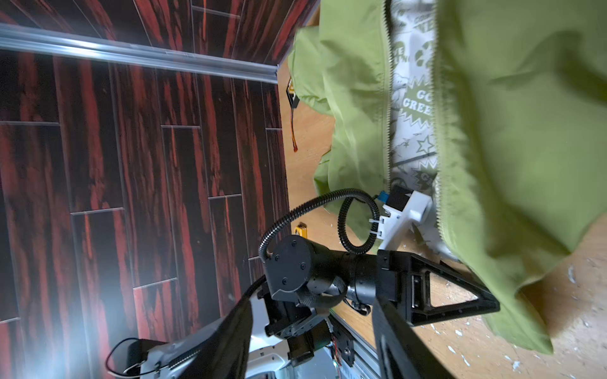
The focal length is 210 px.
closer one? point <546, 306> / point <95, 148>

point <546, 306>

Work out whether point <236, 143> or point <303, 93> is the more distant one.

point <236, 143>

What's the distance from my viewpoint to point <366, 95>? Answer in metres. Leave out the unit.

0.314

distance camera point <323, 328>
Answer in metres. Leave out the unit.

0.540

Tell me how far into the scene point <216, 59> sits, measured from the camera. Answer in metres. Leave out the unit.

0.719

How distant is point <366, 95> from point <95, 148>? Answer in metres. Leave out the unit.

0.753

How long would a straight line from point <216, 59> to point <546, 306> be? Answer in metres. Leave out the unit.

0.910

